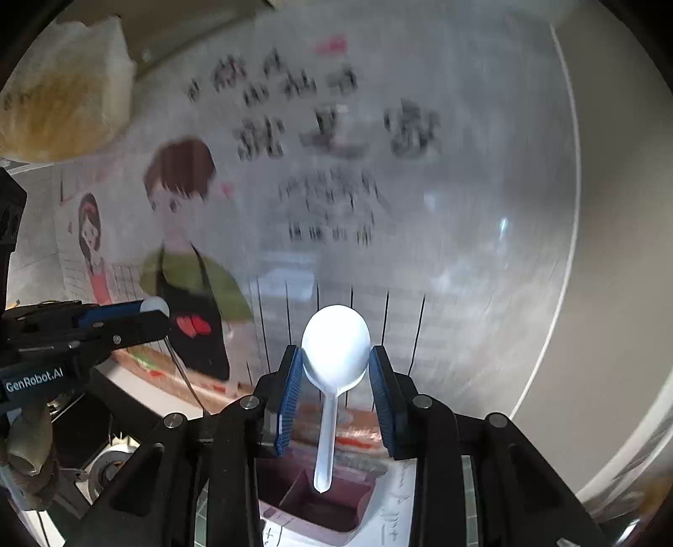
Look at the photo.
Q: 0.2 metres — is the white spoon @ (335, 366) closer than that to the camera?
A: Yes.
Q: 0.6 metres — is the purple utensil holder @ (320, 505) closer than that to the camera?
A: Yes.
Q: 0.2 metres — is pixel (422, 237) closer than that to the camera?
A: No.
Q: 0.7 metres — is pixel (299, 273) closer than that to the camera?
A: Yes.
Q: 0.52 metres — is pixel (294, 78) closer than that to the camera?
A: Yes.
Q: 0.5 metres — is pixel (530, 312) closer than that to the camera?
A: Yes.
